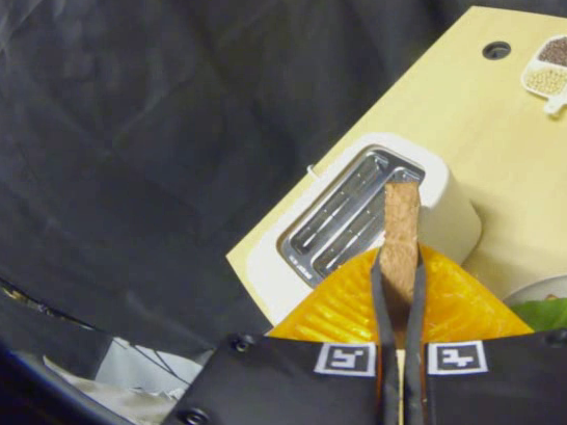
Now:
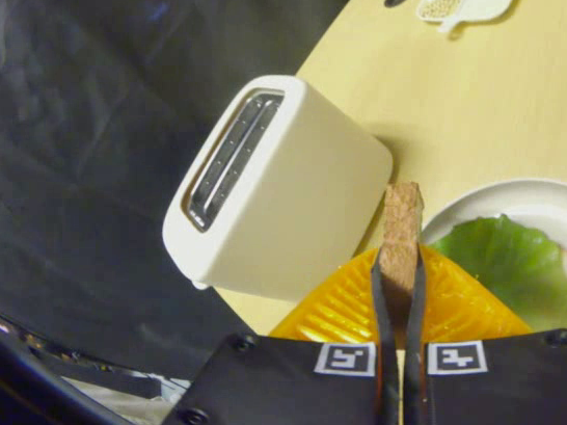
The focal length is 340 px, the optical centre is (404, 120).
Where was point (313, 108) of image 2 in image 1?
[449, 190]
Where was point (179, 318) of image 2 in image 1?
[172, 295]
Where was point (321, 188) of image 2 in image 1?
hidden
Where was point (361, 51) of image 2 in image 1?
[456, 99]
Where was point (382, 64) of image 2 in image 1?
[478, 122]
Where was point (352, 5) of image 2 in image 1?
[446, 41]
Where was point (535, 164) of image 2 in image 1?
out of view
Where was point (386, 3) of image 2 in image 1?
[484, 52]
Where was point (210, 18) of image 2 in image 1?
[295, 16]
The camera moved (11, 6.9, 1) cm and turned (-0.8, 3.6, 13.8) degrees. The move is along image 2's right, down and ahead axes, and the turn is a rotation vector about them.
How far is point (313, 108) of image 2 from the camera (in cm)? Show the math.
Same point in image 1: (449, 190)
Lens distortion: too large to triangulate
Depth by eye ≈ 26.8 cm
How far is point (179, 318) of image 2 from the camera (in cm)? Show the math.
Same point in image 1: (172, 295)
Lens distortion: too large to triangulate
Depth by eye ≈ 69.9 cm
